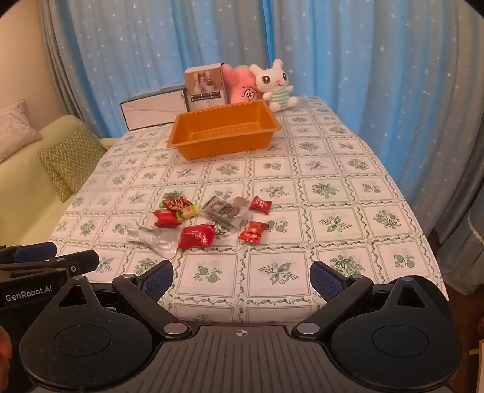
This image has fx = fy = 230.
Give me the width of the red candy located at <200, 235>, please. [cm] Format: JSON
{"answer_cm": 3.5}
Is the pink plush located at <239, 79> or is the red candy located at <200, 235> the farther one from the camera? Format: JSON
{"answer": "pink plush"}
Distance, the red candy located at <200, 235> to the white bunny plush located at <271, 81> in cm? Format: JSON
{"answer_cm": 59.4}
